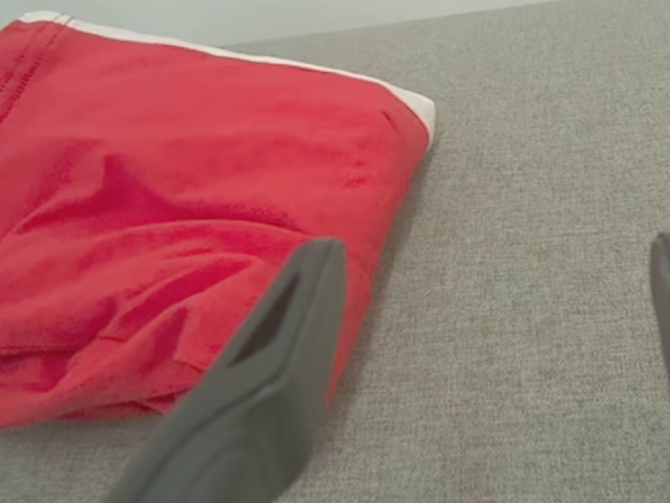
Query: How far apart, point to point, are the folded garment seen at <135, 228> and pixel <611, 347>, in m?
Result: ~0.139m
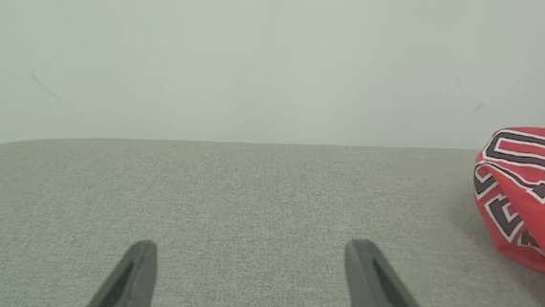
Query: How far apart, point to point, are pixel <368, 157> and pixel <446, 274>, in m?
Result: ~0.189m
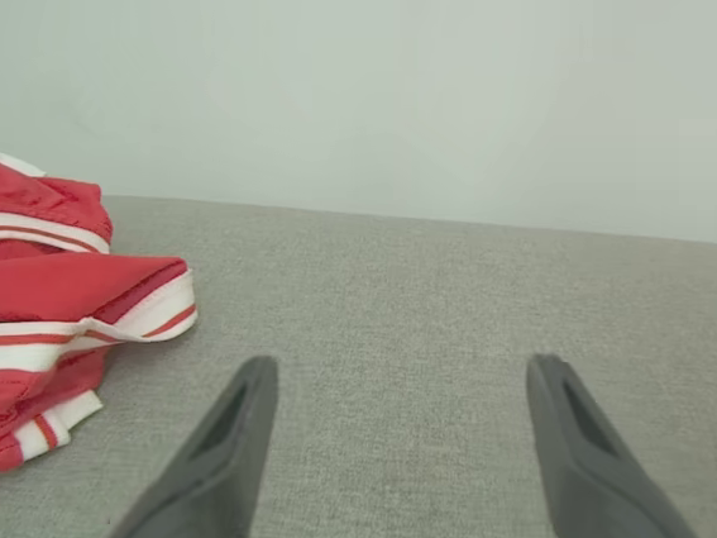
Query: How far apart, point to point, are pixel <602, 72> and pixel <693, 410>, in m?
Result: ~0.392m
